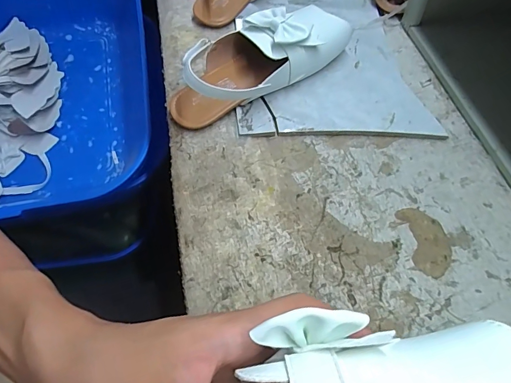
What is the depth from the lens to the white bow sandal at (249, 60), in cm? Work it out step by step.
Opposite edges: (169, 110), (349, 24)
Physical size across the line of sight ≈ 21.6 cm
Size in pixels = √((349 − 169)² + (110 − 24)²) = 199 px
Focal length ≈ 380 px
Depth = focal length × physical size / size in pixels = 380 × 21.6 / 199 = 41.2 cm
